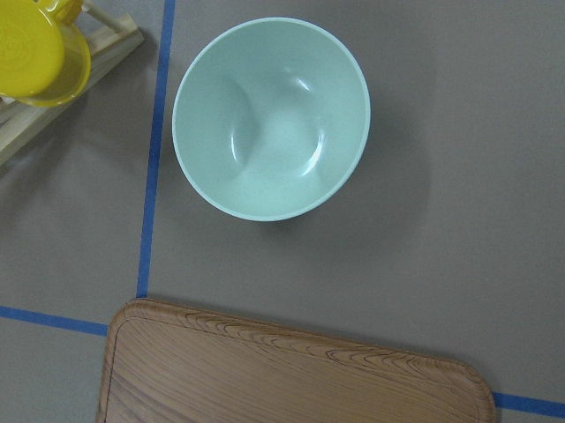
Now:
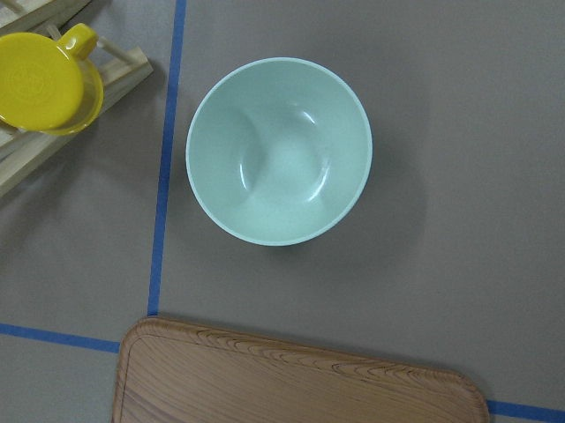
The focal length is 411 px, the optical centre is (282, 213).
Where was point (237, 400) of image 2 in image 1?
[226, 386]
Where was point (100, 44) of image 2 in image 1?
[85, 8]
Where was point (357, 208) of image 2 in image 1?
[356, 184]
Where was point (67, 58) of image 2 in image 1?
[48, 21]
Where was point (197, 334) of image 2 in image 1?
[186, 317]
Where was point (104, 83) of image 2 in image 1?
[92, 51]
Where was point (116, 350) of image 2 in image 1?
[105, 333]
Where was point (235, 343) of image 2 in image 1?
[225, 326]
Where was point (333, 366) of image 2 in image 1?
[327, 352]
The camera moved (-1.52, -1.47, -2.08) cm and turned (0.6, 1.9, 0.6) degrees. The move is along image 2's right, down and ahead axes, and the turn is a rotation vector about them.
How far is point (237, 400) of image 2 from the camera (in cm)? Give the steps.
In image 1: (226, 386)
Lens distortion: small
With the camera's turn undone = (226, 386) rotated by (-0.6, -1.9, -0.6) degrees = (214, 393)
Parallax in x = 214 - 237 = -23 px
Pixels from centre = 214 - 282 = -68 px
Depth = (focal length · move right - pixels from centre · move ahead) / parallax = (411 · (-1.52) - (-68) · (-2.08)) / (-23) = (-624.72 - 141.44) / (-23) = -766.16 / (-23) = 33.3 cm
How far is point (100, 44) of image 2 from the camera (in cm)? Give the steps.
In image 1: (85, 8)
Lens distortion: small
With the camera's turn undone = (85, 8) rotated by (-0.6, -1.9, -0.6) degrees = (67, 12)
Parallax in x = 67 - 100 = -33 px
Pixels from centre = 67 - 282 = -215 px
Depth = (focal length · move right - pixels from centre · move ahead) / parallax = (411 · (-1.52) - (-215) · (-2.08)) / (-33) = (-624.72 - 447.2) / (-33) = -1071.92 / (-33) = 32.5 cm
